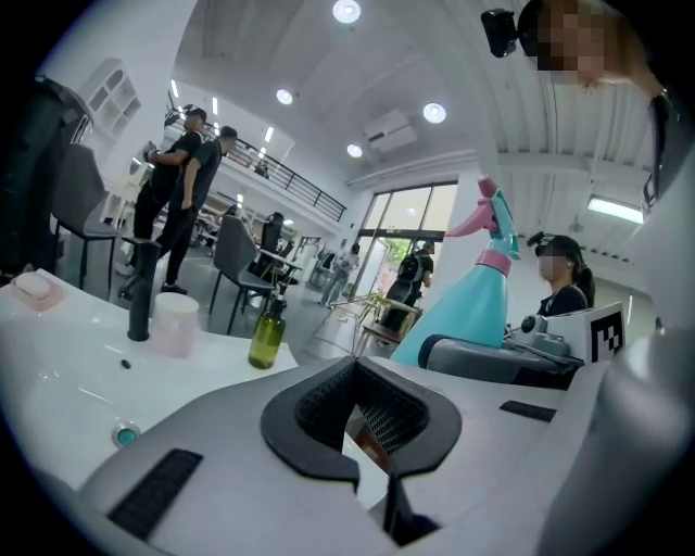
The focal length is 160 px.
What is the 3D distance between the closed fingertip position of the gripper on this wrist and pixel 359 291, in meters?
4.754

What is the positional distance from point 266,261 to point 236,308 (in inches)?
27.63

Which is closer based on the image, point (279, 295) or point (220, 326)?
point (279, 295)

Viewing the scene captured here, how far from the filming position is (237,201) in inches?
165.42

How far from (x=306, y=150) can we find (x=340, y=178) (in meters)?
1.511

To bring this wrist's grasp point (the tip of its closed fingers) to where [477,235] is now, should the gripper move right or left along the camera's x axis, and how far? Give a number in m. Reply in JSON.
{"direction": "right", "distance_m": 2.502}

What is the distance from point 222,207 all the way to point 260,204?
1205 mm

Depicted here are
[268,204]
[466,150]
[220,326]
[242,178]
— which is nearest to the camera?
[220,326]

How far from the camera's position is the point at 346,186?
564.4cm

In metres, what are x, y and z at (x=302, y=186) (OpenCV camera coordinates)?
(-1.625, -3.037, 4.945)

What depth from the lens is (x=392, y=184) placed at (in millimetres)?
4874

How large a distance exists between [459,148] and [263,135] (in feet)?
17.996

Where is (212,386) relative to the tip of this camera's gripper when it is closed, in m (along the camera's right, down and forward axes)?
(-0.224, 0.117, 0.072)

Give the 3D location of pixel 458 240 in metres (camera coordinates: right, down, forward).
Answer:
(2.227, -0.763, 3.015)

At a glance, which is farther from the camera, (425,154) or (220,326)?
(425,154)

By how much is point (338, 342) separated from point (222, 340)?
164.1cm

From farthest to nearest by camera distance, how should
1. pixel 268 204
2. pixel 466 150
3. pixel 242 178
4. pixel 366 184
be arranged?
pixel 366 184, pixel 268 204, pixel 242 178, pixel 466 150

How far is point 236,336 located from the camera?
3.384 ft

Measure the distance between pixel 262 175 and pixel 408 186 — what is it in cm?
462.9

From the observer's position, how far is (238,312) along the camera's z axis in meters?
1.358

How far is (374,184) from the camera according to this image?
5192 millimetres

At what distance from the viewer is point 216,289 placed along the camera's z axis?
108.5cm

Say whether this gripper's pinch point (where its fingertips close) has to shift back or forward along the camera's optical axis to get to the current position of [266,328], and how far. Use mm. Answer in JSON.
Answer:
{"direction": "forward", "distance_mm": 182}

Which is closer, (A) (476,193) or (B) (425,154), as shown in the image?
(A) (476,193)

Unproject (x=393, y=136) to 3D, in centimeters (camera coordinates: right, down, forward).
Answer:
(112.2, -374.7, 349.8)

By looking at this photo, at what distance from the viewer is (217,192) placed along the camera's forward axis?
383.4cm

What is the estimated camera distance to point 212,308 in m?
1.099
